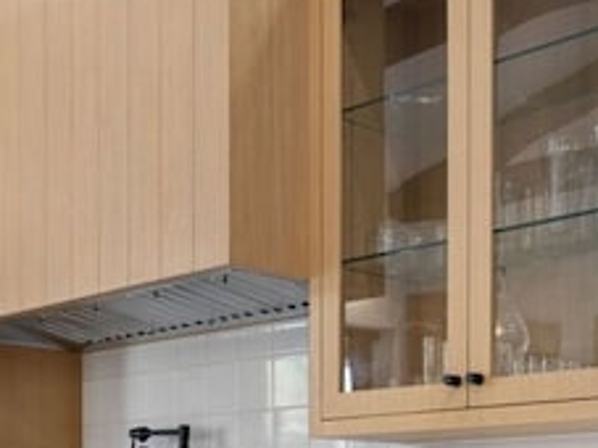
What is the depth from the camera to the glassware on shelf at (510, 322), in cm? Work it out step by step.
Opposite edges: (503, 269), (507, 376)
Real span across the line of sight ≈ 20.1 cm
Span in the image = √((507 − 503)² + (376 − 269)²) = 107 px
Focal length ≈ 1250 px
Depth = focal length × real span / span in the image = 1250 × 20.1 / 107 = 234.8 cm
